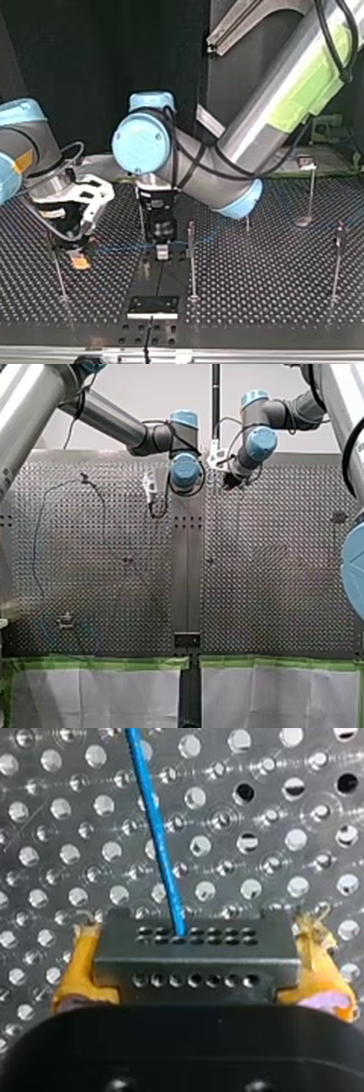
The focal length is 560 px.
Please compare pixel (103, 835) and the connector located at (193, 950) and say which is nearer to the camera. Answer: The connector located at (193, 950), I think.
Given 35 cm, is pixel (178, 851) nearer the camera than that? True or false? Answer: true
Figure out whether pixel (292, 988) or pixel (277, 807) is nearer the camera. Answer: Pixel (292, 988), by the look of it.
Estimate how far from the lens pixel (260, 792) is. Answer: Close to 22.5 cm.
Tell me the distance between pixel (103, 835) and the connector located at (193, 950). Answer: Roughly 13.9 cm.
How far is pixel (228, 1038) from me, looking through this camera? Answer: 8.4 cm from the camera.
